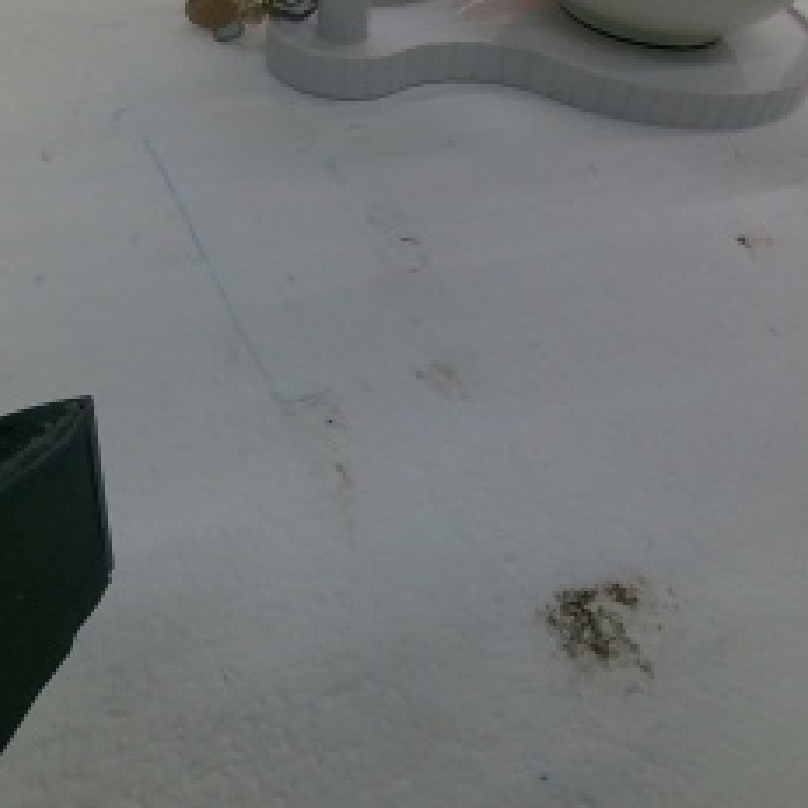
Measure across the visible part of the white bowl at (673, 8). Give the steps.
Physical size ≈ 8.1 cm
Opposite edges: (568, 8), (781, 8)
Size in pixels = 781 − 568 = 213 px
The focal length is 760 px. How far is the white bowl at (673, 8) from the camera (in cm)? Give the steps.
Distance from the camera = focal length × physical size ÷ size in pixels = 760 × 8.1 ÷ 213 = 28.9 cm
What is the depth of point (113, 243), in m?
0.221
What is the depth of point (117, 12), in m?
0.318
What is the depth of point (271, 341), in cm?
20.2
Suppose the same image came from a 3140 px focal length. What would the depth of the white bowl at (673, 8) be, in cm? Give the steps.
Distance from the camera = focal length × physical size ÷ size in pixels = 3140 × 8.1 ÷ 213 = 119.4 cm
